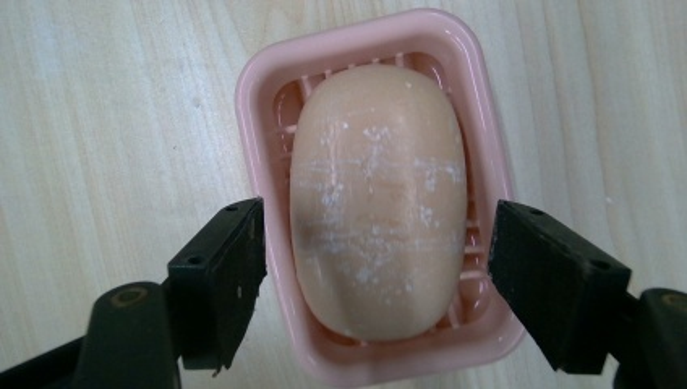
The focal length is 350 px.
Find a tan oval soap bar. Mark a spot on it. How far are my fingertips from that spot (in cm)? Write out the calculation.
Where the fingertips would meet: at (370, 214), depth ≈ 11.2 cm
Tan oval soap bar: at (379, 196), depth ≈ 10.5 cm
Ahead = object depth - fingertip depth = 10.5 - 11.2 = -0.7 cm
Right of the fingertips ≈ 0.2 cm
Down from the fingertips ≈ -0.6 cm
Total distance = √(ahead² + right² + down²) = √((-0.7)² + 0.2² + (-0.6)²) = 0.9 cm
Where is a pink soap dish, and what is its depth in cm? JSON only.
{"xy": [418, 39], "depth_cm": 11.6}
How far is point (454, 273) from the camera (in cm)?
11.1
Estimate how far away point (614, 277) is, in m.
0.062
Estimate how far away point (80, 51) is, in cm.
15.2
